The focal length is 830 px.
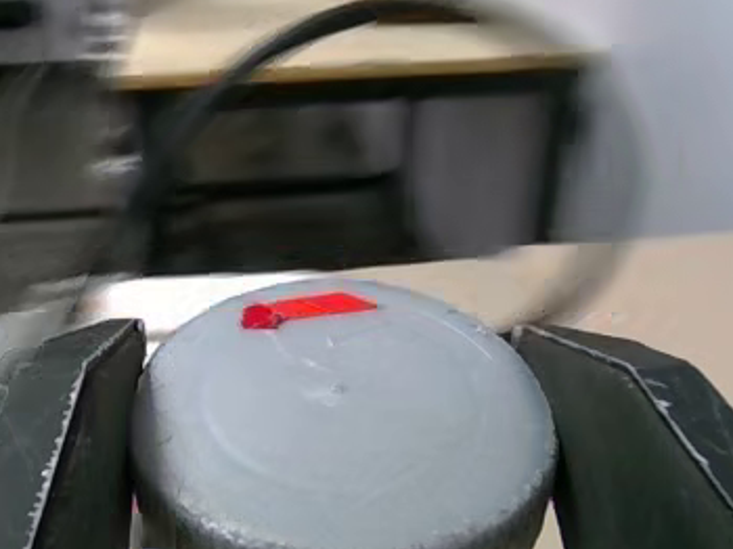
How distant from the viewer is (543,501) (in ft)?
0.277

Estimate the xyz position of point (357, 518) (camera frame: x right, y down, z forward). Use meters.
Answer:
(-0.001, 0.022, 0.076)

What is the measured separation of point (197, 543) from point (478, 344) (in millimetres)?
42

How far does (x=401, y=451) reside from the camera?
0.276ft

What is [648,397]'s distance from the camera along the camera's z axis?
77 mm

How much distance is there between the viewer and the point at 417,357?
0.098 metres

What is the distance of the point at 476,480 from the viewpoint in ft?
0.270

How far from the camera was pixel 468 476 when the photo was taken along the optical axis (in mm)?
82

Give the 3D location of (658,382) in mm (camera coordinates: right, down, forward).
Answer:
(26, 10, 79)

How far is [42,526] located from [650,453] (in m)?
0.051

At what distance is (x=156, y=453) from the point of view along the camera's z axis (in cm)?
8.2

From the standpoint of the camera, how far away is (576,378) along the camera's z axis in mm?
91

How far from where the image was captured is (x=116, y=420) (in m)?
0.081

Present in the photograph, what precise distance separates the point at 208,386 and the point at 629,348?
44 mm

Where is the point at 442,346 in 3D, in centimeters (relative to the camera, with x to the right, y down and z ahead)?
(0.9, 0.9, 10.0)

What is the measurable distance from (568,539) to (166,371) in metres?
0.048

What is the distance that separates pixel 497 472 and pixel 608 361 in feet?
0.051

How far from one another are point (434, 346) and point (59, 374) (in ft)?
0.145
